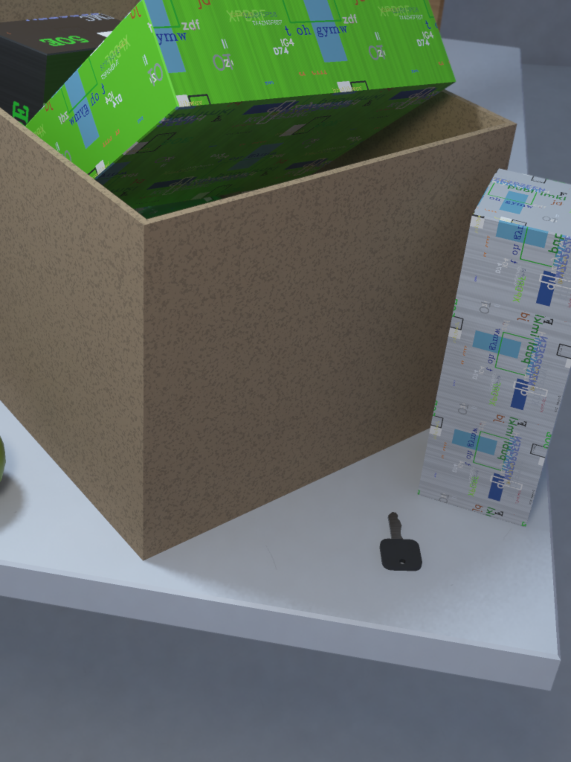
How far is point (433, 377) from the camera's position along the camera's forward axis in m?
0.737

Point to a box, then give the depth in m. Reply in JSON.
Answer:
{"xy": [240, 92], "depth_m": 0.560}

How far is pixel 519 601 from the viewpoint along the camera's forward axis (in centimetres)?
63.8

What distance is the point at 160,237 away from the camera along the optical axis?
1.719 feet

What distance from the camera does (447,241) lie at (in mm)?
669

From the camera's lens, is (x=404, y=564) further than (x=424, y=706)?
No

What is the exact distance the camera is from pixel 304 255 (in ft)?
1.950

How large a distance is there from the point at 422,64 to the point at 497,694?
1217mm

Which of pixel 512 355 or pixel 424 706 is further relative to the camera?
pixel 424 706

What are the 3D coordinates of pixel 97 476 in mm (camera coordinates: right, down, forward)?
(-112, 57, 657)

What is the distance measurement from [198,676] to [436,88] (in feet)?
3.827

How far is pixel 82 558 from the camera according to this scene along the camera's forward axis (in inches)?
25.17

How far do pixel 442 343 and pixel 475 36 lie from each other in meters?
3.451

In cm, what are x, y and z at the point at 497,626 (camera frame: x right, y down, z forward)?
(12.0, 13.9, 62.2)

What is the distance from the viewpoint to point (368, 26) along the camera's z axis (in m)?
0.625

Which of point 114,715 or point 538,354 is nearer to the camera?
point 538,354

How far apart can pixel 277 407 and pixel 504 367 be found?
5.28 inches

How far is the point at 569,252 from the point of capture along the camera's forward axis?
58.2 centimetres
